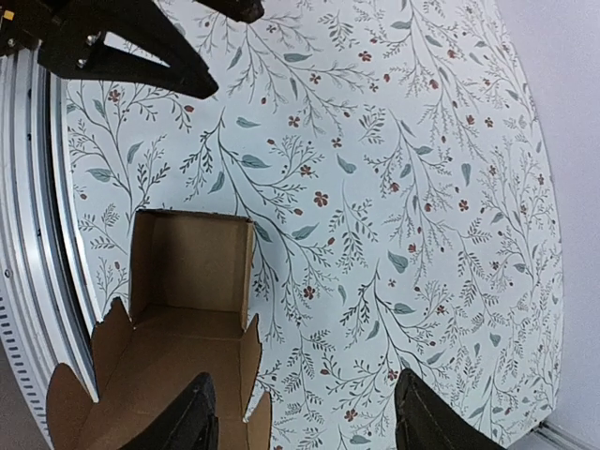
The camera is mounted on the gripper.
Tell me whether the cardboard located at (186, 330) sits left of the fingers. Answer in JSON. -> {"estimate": true}
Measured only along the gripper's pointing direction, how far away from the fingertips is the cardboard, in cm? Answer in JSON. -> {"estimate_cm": 14.7}
